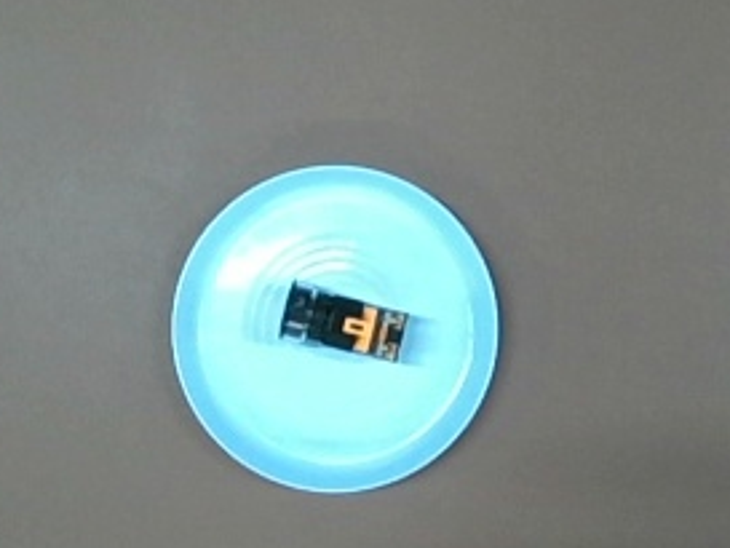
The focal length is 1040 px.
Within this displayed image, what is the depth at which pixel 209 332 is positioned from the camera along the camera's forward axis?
60.7 centimetres

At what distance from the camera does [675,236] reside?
1.954ft

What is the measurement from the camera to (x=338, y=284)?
0.602m

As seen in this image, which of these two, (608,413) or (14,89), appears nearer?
(608,413)

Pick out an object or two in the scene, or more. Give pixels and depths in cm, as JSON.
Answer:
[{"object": "switch", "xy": [348, 322], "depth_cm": 56.7}]

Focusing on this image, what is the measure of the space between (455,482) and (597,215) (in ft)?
0.576

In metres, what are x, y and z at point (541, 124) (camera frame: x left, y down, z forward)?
(-0.103, -0.086, 0.605)

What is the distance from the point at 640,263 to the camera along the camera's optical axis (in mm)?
596

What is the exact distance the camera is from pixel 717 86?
598 mm

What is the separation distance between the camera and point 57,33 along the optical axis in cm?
63.0

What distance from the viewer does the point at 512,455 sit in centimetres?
59.5

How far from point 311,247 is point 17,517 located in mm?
238

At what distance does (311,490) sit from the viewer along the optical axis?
0.583 metres

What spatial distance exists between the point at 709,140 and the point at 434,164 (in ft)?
0.523

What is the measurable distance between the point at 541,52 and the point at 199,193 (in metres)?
0.217

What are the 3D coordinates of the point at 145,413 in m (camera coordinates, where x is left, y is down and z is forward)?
(0.129, 0.083, 0.613)
